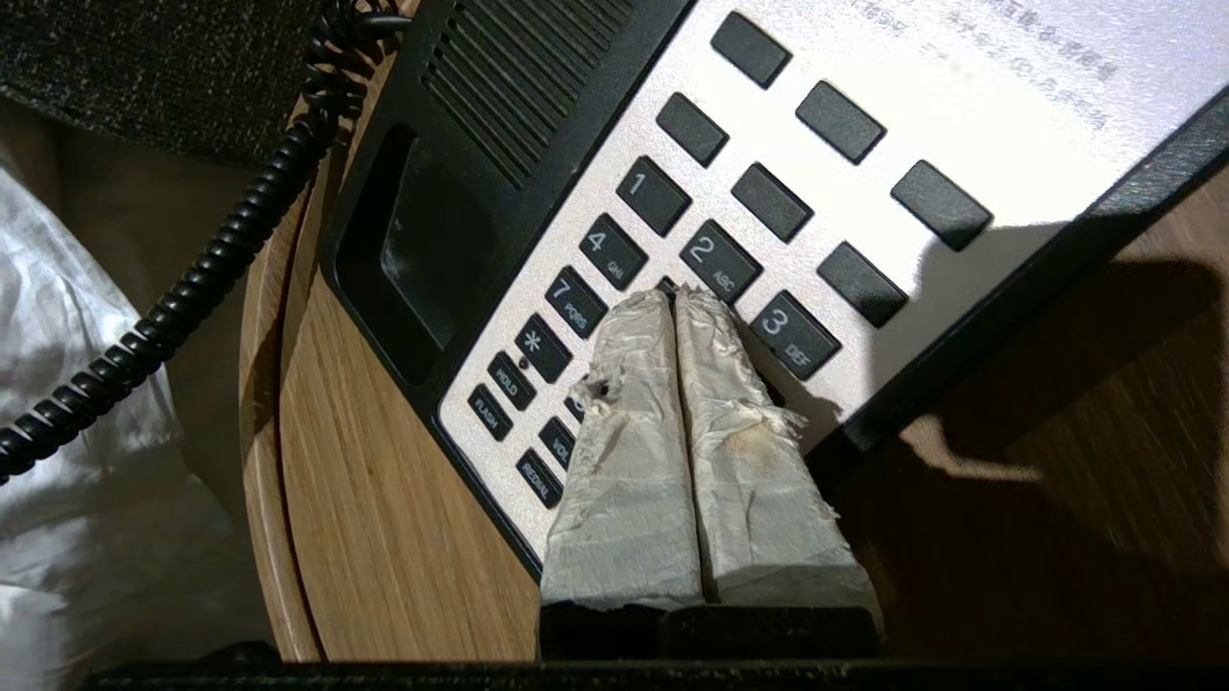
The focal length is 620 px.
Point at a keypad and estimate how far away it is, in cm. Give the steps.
Pixel: (718, 260)
Edges: (693, 236), (745, 287)
Size in pixels = sqrt((745 - 693)**2 + (287 - 236)**2) = 73 px
Actual size ~ 1.4 cm
Distance = focal length * actual size / size in pixels = 620 * 1.4 / 73 = 11.9 cm
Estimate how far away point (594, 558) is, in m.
0.072
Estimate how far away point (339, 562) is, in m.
0.251
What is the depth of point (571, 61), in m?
0.132
